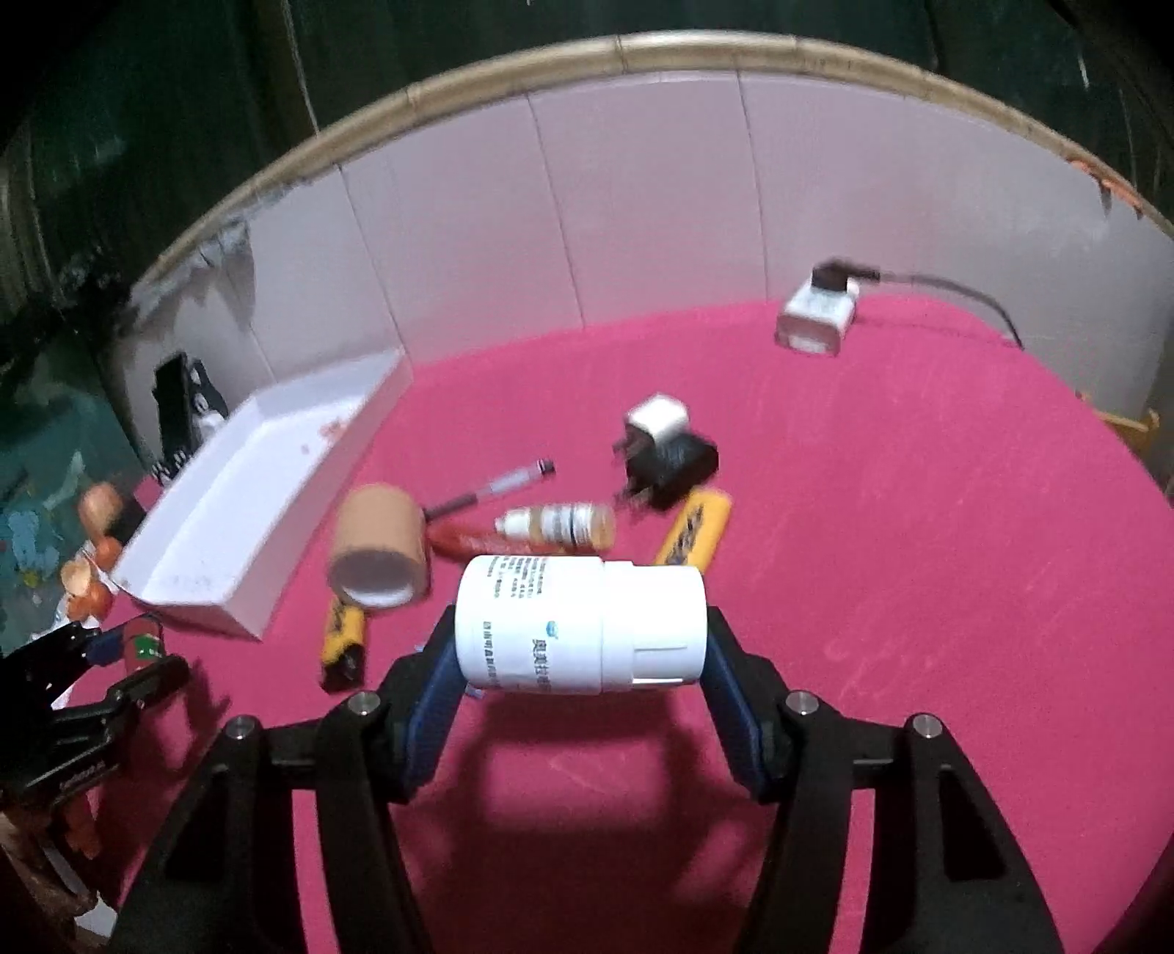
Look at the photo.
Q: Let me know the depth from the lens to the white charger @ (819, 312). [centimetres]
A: About 31 centimetres
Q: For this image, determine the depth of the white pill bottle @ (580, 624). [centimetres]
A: About 10 centimetres
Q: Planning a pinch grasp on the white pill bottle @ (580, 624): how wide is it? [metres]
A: About 0.03 metres
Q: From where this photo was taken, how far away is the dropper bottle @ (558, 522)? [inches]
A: About 9 inches
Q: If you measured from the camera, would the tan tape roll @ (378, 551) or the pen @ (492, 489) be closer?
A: The tan tape roll
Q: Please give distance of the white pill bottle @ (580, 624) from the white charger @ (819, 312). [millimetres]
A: About 339 millimetres
